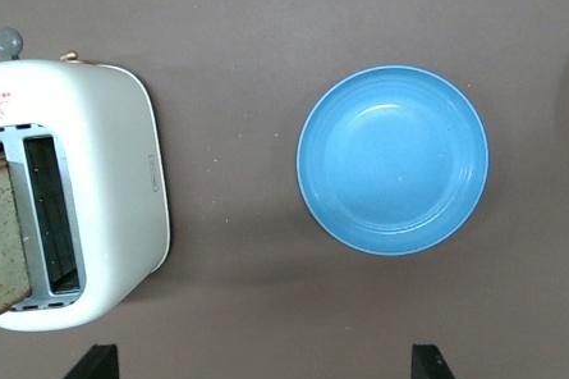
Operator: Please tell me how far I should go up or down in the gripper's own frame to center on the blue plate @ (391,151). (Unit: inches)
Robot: Up by 2 in
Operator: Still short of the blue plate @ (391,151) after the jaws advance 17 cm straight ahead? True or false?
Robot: True
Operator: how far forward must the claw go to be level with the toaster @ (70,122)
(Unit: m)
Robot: Approximately 0.23 m
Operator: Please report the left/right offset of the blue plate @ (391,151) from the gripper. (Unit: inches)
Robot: Right by 4 in
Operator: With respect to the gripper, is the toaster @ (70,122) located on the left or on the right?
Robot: Left
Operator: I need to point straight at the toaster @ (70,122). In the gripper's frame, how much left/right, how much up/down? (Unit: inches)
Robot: Left by 7 in / up by 3 in
